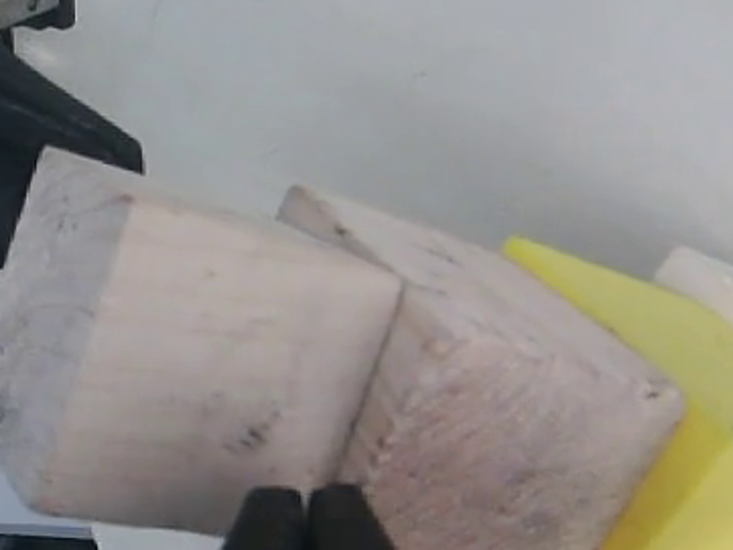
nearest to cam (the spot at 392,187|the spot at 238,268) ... the spot at 238,268
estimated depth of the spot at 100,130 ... 187mm
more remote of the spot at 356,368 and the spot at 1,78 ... the spot at 1,78
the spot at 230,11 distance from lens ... 653mm
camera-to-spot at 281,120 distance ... 563mm
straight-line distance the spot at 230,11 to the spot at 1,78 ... 489mm
